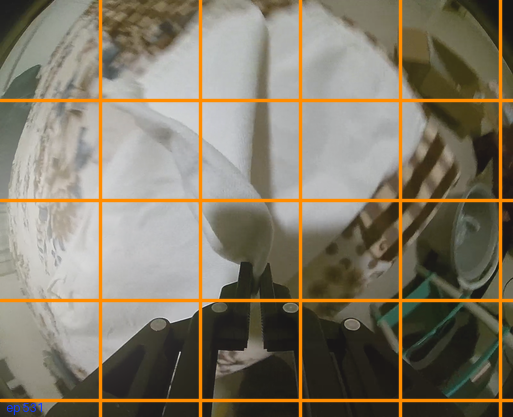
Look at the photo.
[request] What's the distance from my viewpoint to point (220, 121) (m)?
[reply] 0.126m
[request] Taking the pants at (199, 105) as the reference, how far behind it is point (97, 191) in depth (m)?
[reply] 0.038m
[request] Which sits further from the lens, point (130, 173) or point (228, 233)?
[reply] point (130, 173)
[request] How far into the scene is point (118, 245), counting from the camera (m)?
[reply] 0.175m
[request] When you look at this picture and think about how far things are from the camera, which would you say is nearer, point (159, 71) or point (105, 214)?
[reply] point (159, 71)
